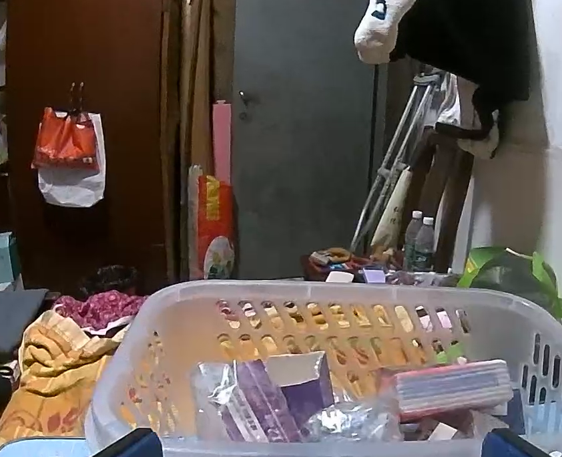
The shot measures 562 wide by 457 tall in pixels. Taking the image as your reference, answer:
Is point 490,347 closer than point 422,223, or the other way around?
point 490,347

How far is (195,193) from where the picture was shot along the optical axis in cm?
251.7

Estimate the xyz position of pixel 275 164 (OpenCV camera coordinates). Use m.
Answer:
(-0.033, -0.343, 2.672)

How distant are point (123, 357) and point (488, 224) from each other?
1.392m

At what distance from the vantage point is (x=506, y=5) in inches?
45.07

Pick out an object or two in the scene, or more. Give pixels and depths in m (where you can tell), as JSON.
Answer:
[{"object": "flat striped box", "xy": [455, 387], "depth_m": 0.271}, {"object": "clear plastic basket", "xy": [362, 434]}, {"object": "purple box", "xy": [305, 387], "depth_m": 0.277}]

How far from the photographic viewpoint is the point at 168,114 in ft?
7.760

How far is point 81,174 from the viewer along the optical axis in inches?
86.55

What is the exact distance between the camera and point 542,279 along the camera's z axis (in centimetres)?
73.4

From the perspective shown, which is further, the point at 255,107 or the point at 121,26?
the point at 255,107

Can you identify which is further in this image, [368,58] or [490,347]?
[368,58]

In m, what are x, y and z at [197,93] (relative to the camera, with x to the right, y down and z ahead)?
(-0.440, -0.722, 2.552)

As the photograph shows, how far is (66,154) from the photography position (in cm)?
213.8

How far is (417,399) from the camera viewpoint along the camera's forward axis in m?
0.269

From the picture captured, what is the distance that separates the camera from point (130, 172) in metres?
2.275

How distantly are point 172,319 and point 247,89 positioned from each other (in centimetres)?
235.2

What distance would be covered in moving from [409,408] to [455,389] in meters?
0.031

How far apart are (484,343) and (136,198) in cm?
213.6
